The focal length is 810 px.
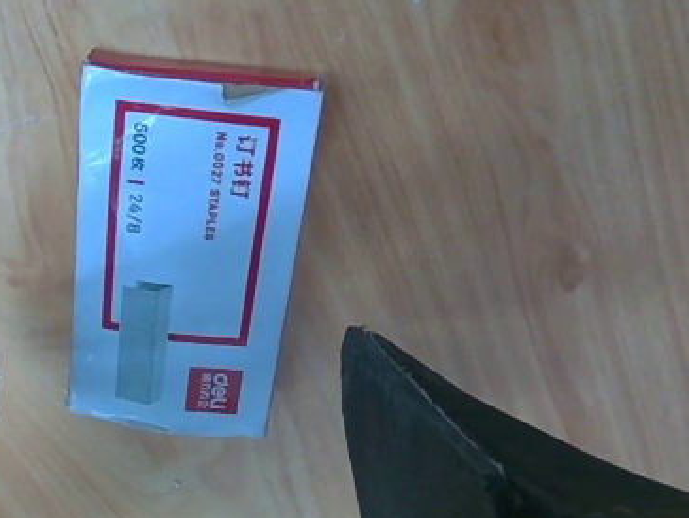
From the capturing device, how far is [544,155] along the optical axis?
151 millimetres

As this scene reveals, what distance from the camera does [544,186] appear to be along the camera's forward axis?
0.505 ft

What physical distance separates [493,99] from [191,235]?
0.056 m

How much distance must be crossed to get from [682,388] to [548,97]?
0.068 metres

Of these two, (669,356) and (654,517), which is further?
(669,356)

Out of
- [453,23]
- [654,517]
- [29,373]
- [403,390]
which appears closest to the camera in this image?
[654,517]

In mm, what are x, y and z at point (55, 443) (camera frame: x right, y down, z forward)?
(-63, 40, 169)

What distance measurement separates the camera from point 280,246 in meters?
0.139

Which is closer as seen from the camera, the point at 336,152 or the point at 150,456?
the point at 336,152

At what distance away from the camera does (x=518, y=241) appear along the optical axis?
0.158 meters

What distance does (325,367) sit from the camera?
16.7 cm

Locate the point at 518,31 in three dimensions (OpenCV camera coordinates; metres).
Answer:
(0.027, -0.037, 0.141)

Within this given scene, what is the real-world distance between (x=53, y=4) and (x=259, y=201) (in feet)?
0.157

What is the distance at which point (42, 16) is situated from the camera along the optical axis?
12.9 centimetres

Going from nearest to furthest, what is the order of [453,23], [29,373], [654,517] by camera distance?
[654,517]
[453,23]
[29,373]

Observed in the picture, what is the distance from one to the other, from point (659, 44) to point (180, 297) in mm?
89

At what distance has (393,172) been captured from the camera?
0.150 m

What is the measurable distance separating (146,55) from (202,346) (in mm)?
53

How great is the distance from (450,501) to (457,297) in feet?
0.236

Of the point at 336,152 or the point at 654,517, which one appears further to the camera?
the point at 336,152

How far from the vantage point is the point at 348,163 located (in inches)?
5.82

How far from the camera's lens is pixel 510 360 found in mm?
170

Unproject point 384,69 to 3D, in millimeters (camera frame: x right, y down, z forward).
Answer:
(6, -32, 141)
